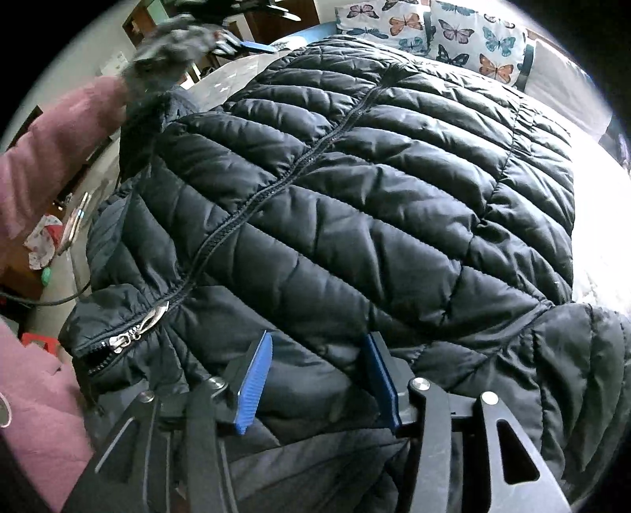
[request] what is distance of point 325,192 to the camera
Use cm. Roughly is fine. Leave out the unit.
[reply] 23
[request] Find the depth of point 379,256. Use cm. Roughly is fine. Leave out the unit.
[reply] 20
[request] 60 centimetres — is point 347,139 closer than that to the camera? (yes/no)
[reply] yes
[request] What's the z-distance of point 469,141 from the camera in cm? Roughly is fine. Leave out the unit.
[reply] 22
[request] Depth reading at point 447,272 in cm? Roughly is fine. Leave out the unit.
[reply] 18
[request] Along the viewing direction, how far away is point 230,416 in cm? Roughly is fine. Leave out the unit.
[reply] 6
